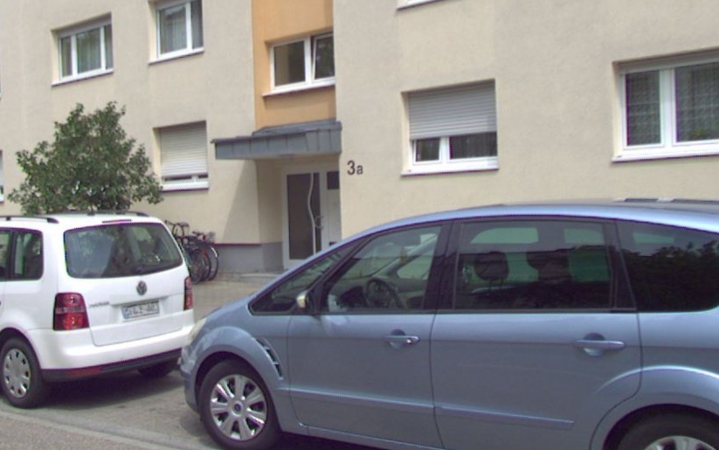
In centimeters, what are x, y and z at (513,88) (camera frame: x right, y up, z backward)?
(229, 203, -1390)

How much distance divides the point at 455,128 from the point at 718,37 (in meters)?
4.15

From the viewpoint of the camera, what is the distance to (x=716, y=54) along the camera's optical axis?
12.8m

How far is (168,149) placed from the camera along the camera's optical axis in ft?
61.7

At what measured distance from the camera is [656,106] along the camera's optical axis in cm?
1340

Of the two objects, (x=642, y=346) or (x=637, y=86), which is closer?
(x=642, y=346)

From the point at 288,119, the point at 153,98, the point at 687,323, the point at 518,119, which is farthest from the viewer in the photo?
the point at 153,98

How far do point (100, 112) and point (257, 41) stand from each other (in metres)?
3.39

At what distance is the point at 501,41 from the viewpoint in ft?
45.9

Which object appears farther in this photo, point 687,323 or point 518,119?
point 518,119

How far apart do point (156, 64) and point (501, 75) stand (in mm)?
8131

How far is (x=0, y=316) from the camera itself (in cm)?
720

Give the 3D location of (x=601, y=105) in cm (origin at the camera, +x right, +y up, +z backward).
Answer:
(337, 166, -1313)

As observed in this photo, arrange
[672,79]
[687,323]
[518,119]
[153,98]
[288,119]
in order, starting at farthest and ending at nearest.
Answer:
[153,98] → [288,119] → [518,119] → [672,79] → [687,323]

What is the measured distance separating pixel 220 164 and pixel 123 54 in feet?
13.1

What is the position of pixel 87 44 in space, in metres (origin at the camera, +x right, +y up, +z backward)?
(-6.80, 4.42, -21.07)

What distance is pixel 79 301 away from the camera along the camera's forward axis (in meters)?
7.06

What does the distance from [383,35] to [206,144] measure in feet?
15.9

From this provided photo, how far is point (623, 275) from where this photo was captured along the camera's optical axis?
4.55 meters

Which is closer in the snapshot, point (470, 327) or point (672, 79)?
point (470, 327)

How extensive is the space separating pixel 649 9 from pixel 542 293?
923 cm

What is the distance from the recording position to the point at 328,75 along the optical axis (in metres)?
16.6

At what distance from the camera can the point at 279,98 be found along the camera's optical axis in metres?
17.1
